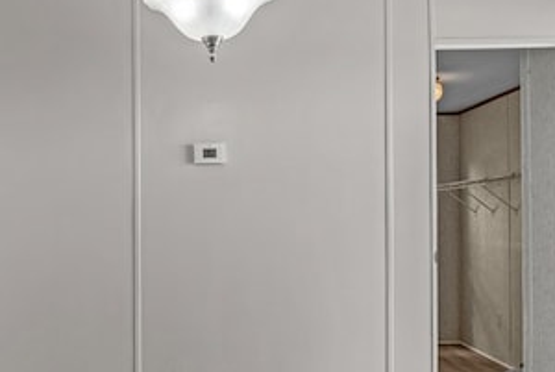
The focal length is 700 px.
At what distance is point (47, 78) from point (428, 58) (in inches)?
72.6

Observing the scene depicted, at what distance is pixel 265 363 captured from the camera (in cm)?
340

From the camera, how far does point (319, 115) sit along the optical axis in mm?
3453

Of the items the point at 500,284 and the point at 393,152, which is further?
the point at 500,284

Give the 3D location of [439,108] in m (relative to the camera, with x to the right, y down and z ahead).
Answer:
(1.54, -0.75, 7.14)

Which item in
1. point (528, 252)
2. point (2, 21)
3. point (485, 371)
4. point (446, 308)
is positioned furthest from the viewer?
point (446, 308)

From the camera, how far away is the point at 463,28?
11.8ft

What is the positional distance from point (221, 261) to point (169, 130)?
0.68m

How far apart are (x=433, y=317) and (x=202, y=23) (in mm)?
2126

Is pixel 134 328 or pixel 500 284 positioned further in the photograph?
pixel 500 284

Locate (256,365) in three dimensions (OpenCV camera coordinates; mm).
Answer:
(-108, 862, 3390)

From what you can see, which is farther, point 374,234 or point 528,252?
point 528,252

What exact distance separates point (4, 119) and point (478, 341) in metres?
5.00

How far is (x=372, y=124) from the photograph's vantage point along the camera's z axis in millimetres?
3492

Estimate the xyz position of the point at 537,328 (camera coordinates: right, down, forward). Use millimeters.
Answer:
(1459, 814, 4258)

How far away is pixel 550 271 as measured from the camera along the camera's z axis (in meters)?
4.14

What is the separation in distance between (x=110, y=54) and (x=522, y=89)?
2.53 meters

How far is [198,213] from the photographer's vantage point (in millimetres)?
3375

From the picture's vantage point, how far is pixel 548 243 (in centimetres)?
416

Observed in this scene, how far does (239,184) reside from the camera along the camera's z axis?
340 centimetres

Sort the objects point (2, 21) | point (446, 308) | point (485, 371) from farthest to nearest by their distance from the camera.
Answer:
point (446, 308) > point (485, 371) > point (2, 21)

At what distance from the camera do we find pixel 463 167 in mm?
7165

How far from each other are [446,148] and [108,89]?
4746 millimetres
